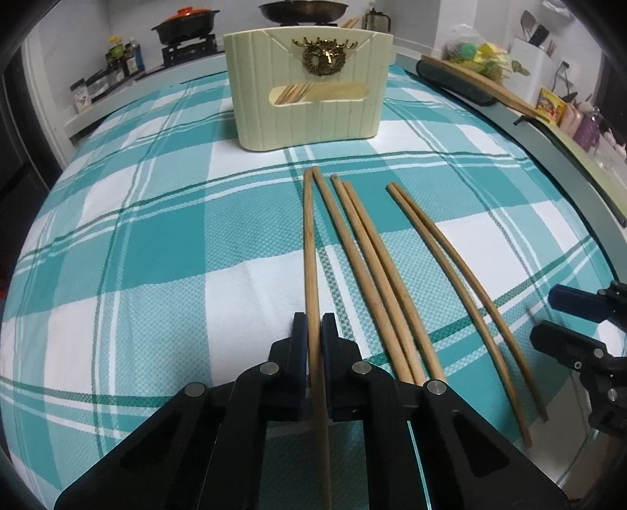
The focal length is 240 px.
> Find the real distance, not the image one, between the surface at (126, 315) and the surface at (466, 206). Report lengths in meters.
0.285 m
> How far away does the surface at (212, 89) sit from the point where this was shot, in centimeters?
37.4 cm
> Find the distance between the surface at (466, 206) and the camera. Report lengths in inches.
7.3 in
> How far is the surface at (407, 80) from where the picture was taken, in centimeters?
44.8 cm
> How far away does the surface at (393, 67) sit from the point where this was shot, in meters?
0.517 m
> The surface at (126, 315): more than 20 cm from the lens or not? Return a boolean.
False
